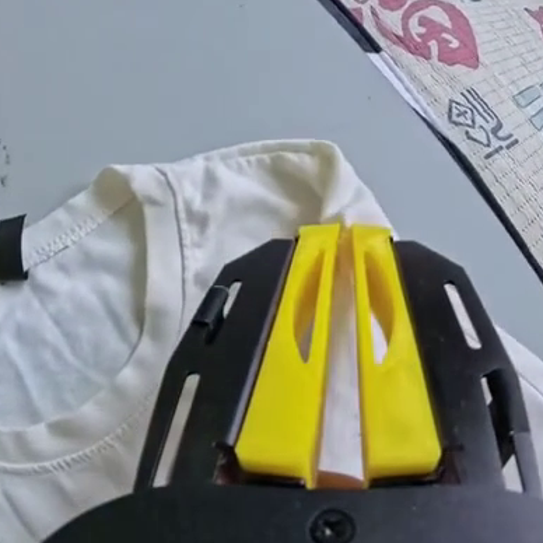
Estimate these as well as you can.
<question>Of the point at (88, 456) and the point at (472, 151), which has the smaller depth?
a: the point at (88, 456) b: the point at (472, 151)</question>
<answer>a</answer>
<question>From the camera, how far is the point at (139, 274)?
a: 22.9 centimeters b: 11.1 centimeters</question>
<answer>a</answer>
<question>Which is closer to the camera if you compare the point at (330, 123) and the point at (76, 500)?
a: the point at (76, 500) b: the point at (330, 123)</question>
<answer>a</answer>
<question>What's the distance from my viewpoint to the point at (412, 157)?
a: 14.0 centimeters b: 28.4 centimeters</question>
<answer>b</answer>
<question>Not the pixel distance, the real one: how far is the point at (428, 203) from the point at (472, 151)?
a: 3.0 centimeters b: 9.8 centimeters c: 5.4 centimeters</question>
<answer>b</answer>
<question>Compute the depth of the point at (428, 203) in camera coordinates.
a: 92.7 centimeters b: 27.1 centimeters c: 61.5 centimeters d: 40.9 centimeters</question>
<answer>b</answer>
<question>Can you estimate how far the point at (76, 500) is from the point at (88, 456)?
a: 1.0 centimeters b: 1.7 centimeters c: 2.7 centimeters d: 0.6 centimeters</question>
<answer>c</answer>
